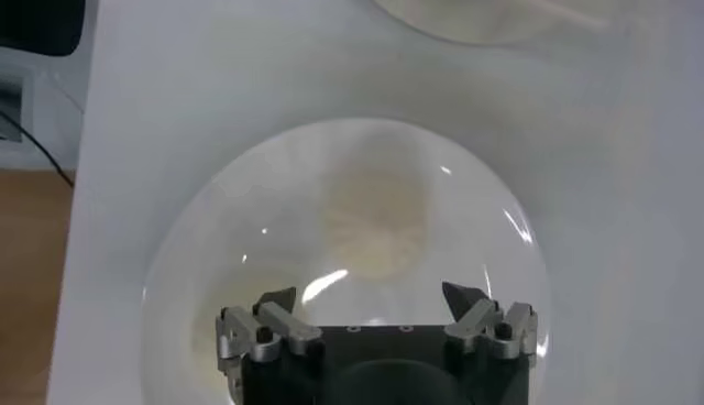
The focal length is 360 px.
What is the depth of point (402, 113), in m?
0.29
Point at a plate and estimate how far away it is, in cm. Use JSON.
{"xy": [358, 212], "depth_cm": 27.9}
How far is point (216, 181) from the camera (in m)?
0.25
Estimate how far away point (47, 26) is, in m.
0.64
